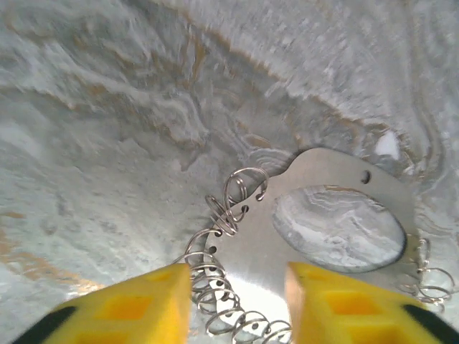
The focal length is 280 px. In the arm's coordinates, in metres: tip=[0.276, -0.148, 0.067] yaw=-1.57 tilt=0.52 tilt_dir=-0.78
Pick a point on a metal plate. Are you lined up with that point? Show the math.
Metal plate: at (254, 257)
Where the gripper would land: (196, 232)
Error right in the image: about 0.033 m
Error up in the image: about -0.018 m
Image right, in the arm's axes = (cos(yaw), sin(yaw)) = (cos(-1.57), sin(-1.57)) = (0.001, -1.000)
Image up, in the arm's axes = (-sin(yaw), cos(yaw)) = (1.000, 0.001)
Move = error right * image right + error up * image up = 0.033 * (0.001, -1.000) + (-0.018) * (1.000, 0.001) = (-0.018, -0.033) m
Goal = tip + move = (0.276, -0.148) + (-0.018, -0.033) = (0.258, -0.181) m
Length of the move = sqrt((-0.018)^2 + (-0.033)^2) = 0.038 m
Lined up (within 0.02 m)? 0.038 >= 0.02, so no
